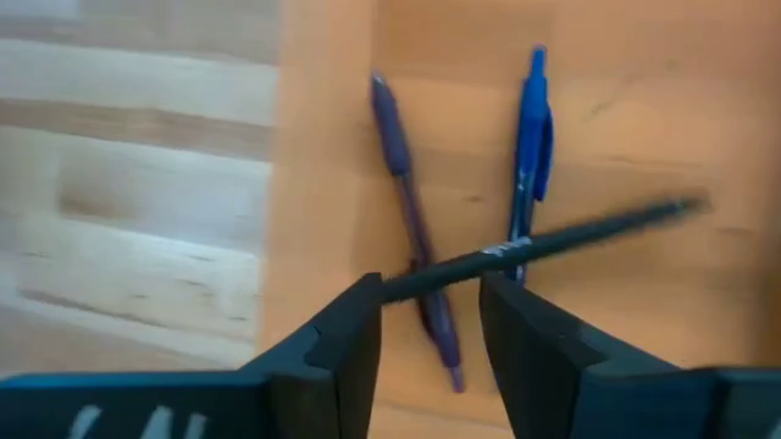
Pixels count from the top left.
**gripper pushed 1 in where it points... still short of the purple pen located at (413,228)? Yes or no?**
Yes.

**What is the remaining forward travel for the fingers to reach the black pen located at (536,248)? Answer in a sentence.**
The gripper's remaining advance to be level with the black pen located at (536,248) is 2.1 in.

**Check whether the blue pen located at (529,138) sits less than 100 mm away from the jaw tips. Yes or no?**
Yes.

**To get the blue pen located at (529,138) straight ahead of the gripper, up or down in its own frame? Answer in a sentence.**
In the gripper frame, pointing straight at the blue pen located at (529,138) requires the gripper to move up.

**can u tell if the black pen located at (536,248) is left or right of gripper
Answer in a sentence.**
With respect to the fingers, the black pen located at (536,248) is located on the right.

